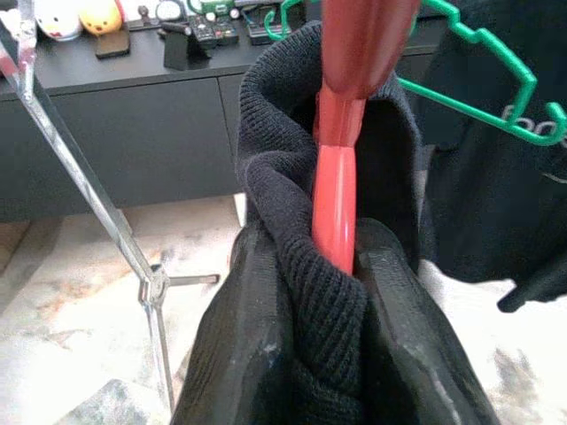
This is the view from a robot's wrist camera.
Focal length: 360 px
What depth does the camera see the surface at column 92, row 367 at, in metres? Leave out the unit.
0.796

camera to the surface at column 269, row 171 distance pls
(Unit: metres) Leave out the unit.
0.089

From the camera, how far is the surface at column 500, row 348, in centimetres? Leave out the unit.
77.3

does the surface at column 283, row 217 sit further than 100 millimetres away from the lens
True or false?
false

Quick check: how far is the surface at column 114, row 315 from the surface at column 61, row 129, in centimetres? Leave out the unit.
62.2

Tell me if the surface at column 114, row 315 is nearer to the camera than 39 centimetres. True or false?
false

